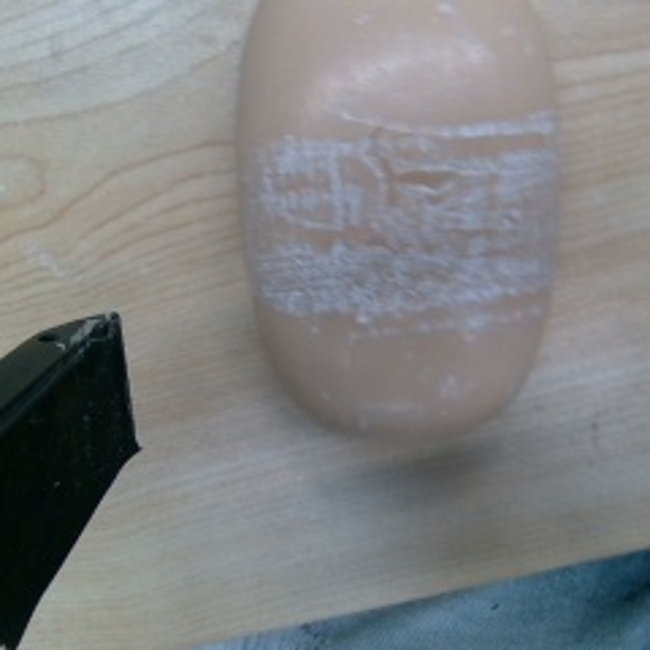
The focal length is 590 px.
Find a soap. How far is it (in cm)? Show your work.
Position in the image: (399, 218)
Edges: (245, 220), (556, 220)
Size in pixels = 556 - 245 = 311 px
Actual size ≈ 5.4 cm
Depth = focal length · actual size / size in pixels = 590 · 5.4 / 311 = 10.2 cm
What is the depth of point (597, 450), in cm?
13.9
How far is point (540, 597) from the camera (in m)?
0.205
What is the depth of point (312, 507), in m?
0.144
